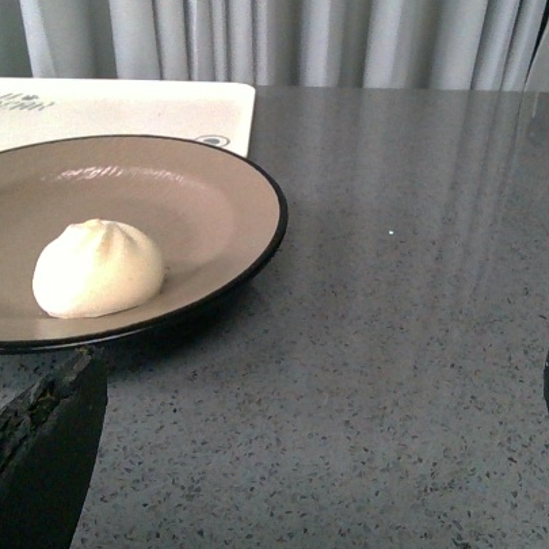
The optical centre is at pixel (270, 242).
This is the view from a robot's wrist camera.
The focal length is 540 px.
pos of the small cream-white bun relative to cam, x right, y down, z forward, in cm -7.0, 1.1, 22.5
